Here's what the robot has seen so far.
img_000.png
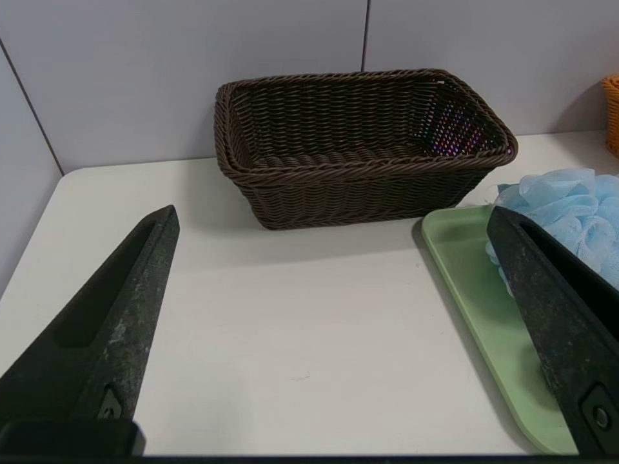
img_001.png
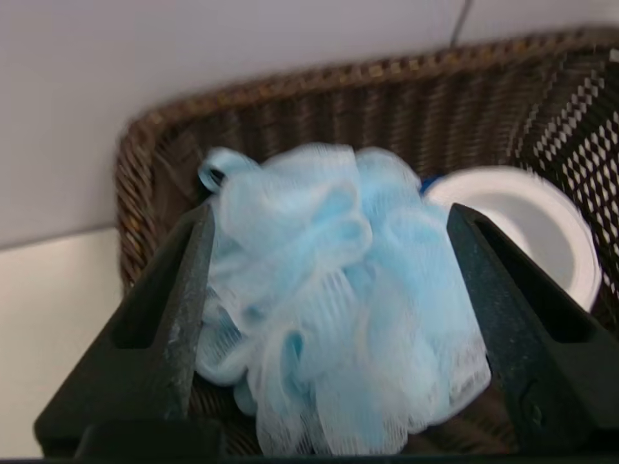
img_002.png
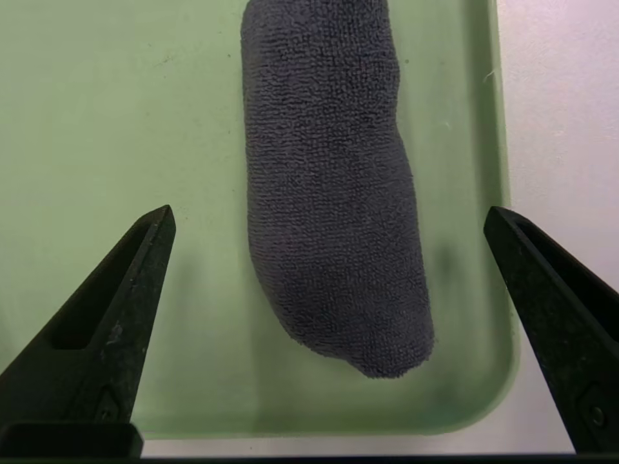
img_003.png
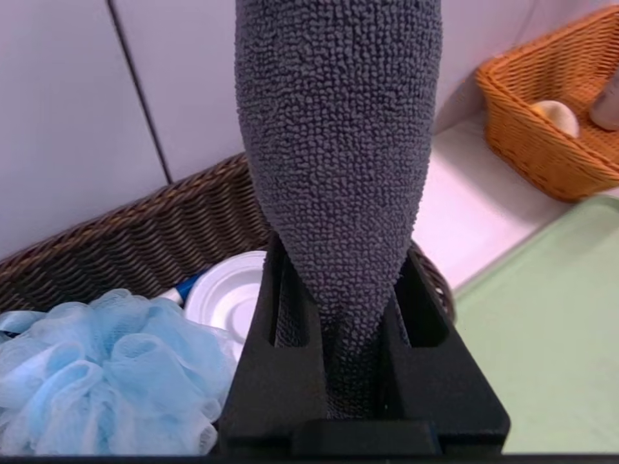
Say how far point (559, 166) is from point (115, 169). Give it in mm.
403

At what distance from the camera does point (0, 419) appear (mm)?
209

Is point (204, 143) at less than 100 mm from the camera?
nope

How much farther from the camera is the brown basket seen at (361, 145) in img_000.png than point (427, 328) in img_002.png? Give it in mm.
426

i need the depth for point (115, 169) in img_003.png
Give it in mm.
270

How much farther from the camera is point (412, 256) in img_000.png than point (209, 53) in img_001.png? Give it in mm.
238

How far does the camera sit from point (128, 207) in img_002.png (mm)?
180

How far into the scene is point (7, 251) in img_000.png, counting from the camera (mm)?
426

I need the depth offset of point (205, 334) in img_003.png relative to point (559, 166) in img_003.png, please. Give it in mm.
-166

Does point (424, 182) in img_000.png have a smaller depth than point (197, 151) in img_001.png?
nope

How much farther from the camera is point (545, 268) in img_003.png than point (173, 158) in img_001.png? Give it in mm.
198

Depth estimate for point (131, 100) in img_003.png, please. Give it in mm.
241

